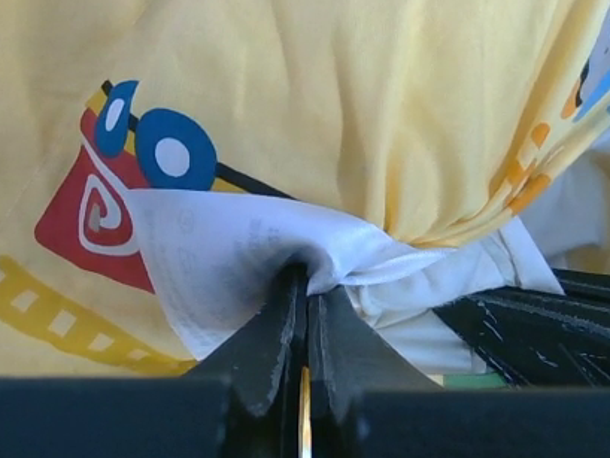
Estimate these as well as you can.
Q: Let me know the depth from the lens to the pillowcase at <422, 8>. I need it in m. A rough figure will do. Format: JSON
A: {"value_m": 0.12}
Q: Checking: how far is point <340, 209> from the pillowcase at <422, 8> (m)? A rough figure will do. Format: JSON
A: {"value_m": 0.05}
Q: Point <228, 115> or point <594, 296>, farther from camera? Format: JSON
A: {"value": "point <594, 296>"}
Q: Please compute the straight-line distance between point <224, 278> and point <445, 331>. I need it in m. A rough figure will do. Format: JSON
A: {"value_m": 0.07}
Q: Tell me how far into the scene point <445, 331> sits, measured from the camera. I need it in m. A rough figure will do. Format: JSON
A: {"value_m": 0.16}
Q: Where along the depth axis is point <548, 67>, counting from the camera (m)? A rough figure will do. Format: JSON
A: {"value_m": 0.13}
